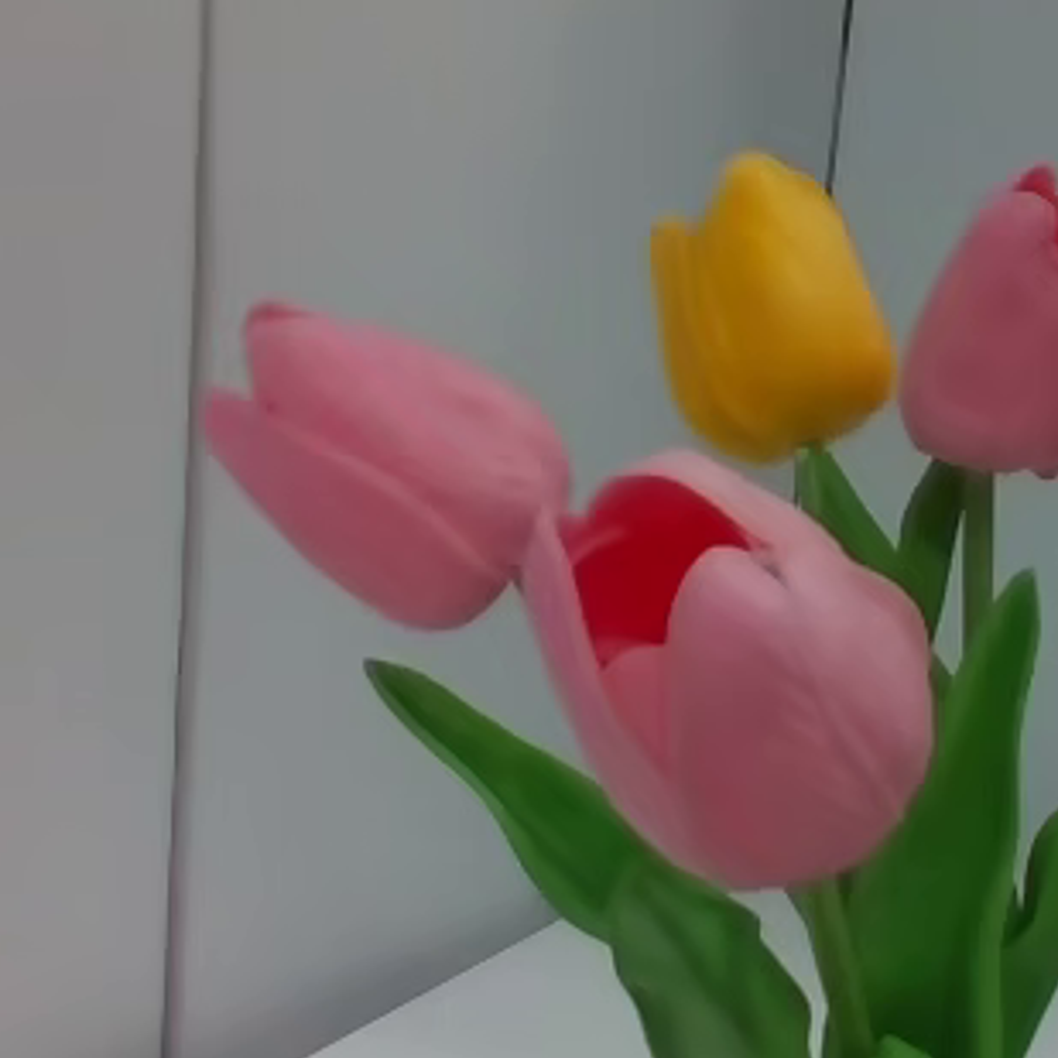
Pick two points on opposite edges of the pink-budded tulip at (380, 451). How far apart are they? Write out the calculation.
Real span ~ 3.0 cm
Edges: (312, 561), (441, 355)
Apparent span = sqrt((441 - 312)**2 + (561 - 355)**2) = 243 px
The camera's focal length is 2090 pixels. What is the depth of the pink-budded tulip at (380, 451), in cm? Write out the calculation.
Depth = focal length * real span / apparent span = 2090 * 3.0 / 243 = 25.8 cm
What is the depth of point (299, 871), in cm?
75.6
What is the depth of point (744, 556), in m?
0.179
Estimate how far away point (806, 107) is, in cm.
102.7
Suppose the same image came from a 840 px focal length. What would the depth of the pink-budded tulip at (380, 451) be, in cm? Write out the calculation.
Depth = focal length * real span / apparent span = 840 * 3.0 / 243 = 10.4 cm
